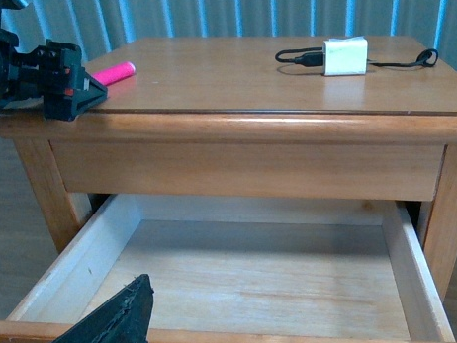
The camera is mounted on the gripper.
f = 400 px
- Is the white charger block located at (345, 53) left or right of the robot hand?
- right
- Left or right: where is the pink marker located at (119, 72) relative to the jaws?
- left
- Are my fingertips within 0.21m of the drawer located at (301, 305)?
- no
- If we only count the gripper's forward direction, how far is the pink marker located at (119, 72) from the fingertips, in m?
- about 0.389m
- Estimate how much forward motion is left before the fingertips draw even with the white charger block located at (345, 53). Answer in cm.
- about 39.0cm
